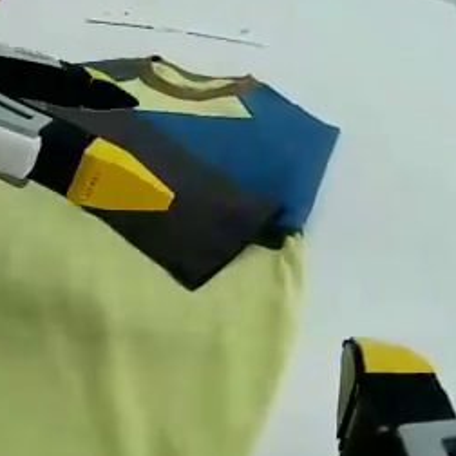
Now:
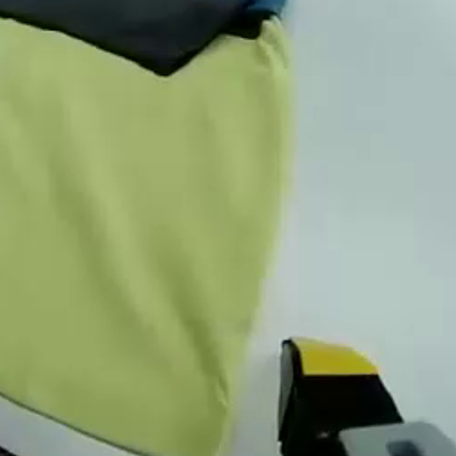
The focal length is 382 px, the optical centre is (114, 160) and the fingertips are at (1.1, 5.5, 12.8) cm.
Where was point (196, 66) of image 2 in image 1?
[219, 281]
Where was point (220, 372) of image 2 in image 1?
out of view
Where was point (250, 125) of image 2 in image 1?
[254, 351]
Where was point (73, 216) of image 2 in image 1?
[98, 418]
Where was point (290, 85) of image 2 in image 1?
[298, 312]
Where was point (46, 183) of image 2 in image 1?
[75, 375]
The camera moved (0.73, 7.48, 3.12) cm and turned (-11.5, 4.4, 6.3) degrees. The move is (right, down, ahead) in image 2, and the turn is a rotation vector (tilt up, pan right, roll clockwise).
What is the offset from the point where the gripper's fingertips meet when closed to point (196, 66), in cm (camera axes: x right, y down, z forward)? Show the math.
In image 1: (219, 281)
Lens distortion: too large to triangulate
Depth by eye: about 20.0 cm
Right of the camera: about 4.4 cm
Down from the camera: about -5.2 cm
From the fingertips = (right, down, depth) - fingertips = (4.4, -5.2, 20.0) - (1.1, 5.5, 12.8) = (3.3, -10.7, 7.2) cm
If I closed now, would that point be between the fingertips? no
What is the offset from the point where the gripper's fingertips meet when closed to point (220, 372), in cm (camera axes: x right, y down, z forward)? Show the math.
In image 1: out of view, so can't triangulate
Depth by eye: about 11.4 cm
Right of the camera: about 3.7 cm
Down from the camera: about 7.3 cm
From the fingertips = (right, down, depth) - fingertips = (3.7, 7.3, 11.4) - (1.1, 5.5, 12.8) = (2.6, 1.8, -1.4) cm
If I closed now, would that point be between the fingertips? maybe
